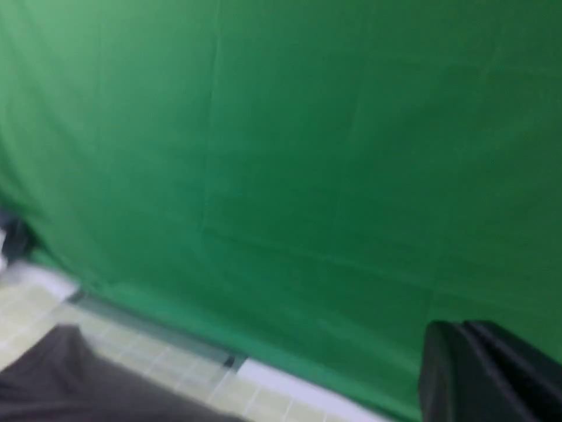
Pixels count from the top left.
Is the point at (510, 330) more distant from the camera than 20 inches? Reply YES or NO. YES
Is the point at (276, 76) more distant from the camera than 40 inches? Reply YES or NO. NO
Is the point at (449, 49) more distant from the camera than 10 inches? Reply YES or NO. YES
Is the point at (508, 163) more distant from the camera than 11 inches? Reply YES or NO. YES
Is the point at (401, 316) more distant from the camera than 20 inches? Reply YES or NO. YES
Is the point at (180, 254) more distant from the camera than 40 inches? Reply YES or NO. NO
